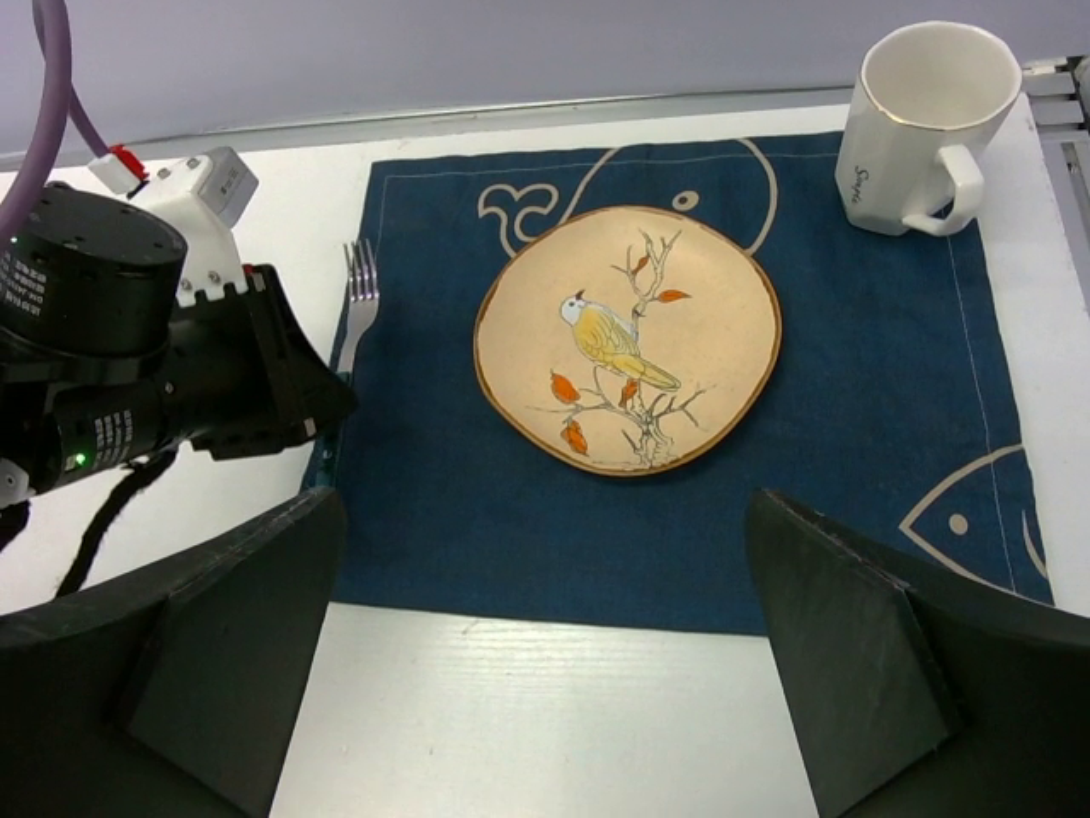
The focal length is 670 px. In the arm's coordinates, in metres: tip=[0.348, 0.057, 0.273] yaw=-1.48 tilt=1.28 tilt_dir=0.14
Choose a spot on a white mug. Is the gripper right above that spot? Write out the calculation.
White mug: at (940, 84)
Where the gripper would land: (622, 630)
Gap right in the picture ≈ 0.214 m
Gap up in the picture ≈ 0.299 m
Picture right, in the arm's axes = (cos(yaw), sin(yaw)) = (cos(-1.48), sin(-1.48)) = (0.091, -0.996)
Picture up, in the arm's axes = (-sin(yaw), cos(yaw)) = (0.996, 0.091)
Move = gap right × picture right + gap up × picture up = 0.214 × (0.091, -0.996) + 0.299 × (0.996, 0.091) = (0.317, -0.186) m
Goal = tip + move = (0.348, 0.057) + (0.317, -0.186) = (0.665, -0.129) m
Distance to move = √(0.317² + (-0.186)²) = 0.368 m
Lined up (within 0.02 m)? 0.368 ≥ 0.02, so no
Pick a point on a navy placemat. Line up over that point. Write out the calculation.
Navy placemat: at (883, 421)
Where the gripper would land: (622, 630)
Gap right in the picture ≈ 0.166 m
Gap up in the picture ≈ 0.118 m
Picture right, in the arm's axes = (cos(yaw), sin(yaw)) = (cos(-1.48), sin(-1.48)) = (0.091, -0.996)
Picture up, in the arm's axes = (-sin(yaw), cos(yaw)) = (0.996, 0.091)
Move = gap right × picture right + gap up × picture up = 0.166 × (0.091, -0.996) + 0.118 × (0.996, 0.091) = (0.133, -0.155) m
Goal = tip + move = (0.348, 0.057) + (0.133, -0.155) = (0.481, -0.098) m
Distance to move = √(0.133² + (-0.155)²) = 0.204 m
Lined up before the move (within 0.02 m)? 0.204 ≥ 0.02, so no
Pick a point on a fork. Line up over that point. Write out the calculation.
Fork: at (358, 254)
Where the gripper would land: (622, 630)
Gap right in the picture ≈ -0.188 m
Gap up in the picture ≈ 0.278 m
Picture right, in the arm's axes = (cos(yaw), sin(yaw)) = (cos(-1.48), sin(-1.48)) = (0.091, -0.996)
Picture up, in the arm's axes = (-sin(yaw), cos(yaw)) = (0.996, 0.091)
Move = gap right × picture right + gap up × picture up = -0.188 × (0.091, -0.996) + 0.278 × (0.996, 0.091) = (0.260, 0.213) m
Goal = tip + move = (0.348, 0.057) + (0.260, 0.213) = (0.608, 0.270) m
Distance to move = √(0.260² + 0.213²) = 0.336 m
Lined up before the move (within 0.02 m)? 0.336 ≥ 0.02, so no
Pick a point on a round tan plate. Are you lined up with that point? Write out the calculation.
Round tan plate: at (625, 339)
Where the gripper would land: (622, 630)
Gap right in the picture ≈ 0.013 m
Gap up in the picture ≈ 0.187 m
Picture right, in the arm's axes = (cos(yaw), sin(yaw)) = (cos(-1.48), sin(-1.48)) = (0.091, -0.996)
Picture up, in the arm's axes = (-sin(yaw), cos(yaw)) = (0.996, 0.091)
Move = gap right × picture right + gap up × picture up = 0.013 × (0.091, -0.996) + 0.187 × (0.996, 0.091) = (0.187, 0.004) m
Goal = tip + move = (0.348, 0.057) + (0.187, 0.004) = (0.535, 0.061) m
Distance to move = √(0.187² + 0.004²) = 0.187 m
Lined up (within 0.02 m)? 0.187 ≥ 0.02, so no
